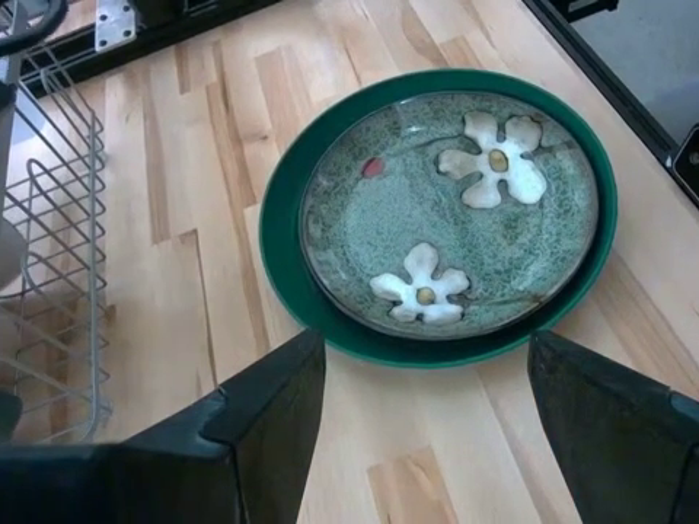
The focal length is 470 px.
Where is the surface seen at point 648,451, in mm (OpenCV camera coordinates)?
(42, 27, 62)

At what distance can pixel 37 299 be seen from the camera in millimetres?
431

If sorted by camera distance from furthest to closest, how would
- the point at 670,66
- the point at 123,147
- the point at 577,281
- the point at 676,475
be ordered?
the point at 670,66 → the point at 123,147 → the point at 577,281 → the point at 676,475

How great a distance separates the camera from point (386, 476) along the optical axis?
286 millimetres

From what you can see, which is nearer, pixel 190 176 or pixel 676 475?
pixel 676 475

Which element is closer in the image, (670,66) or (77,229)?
(77,229)

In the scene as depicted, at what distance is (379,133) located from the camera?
387 mm

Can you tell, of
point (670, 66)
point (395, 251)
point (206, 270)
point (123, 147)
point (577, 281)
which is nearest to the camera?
point (577, 281)

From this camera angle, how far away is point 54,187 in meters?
0.485

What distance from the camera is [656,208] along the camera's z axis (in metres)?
0.319

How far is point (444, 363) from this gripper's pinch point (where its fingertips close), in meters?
0.176

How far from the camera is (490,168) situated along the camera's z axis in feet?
1.154

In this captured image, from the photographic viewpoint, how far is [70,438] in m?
0.355

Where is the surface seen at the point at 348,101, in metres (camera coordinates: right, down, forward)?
(0.000, -0.131, 0.385)

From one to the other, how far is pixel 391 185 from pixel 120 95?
0.362 m

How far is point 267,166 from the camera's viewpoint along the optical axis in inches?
17.19

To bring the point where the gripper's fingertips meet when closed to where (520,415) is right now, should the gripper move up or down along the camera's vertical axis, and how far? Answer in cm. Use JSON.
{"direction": "down", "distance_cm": 7.5}

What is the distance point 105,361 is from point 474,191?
0.314 meters

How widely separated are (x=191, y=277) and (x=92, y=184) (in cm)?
16.4

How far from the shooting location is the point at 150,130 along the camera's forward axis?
1.652 feet

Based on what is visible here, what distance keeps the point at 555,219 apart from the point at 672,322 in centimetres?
9.8

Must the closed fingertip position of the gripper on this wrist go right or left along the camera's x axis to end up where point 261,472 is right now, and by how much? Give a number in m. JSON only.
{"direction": "left", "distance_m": 0.031}

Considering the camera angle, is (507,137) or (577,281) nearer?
(577,281)

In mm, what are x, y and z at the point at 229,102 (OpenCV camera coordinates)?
(-122, -163, 494)

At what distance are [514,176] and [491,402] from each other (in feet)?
0.536

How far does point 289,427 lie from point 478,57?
17.21 inches

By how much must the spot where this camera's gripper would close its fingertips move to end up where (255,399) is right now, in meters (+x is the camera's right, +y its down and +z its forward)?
(-0.033, 0.001, -0.037)
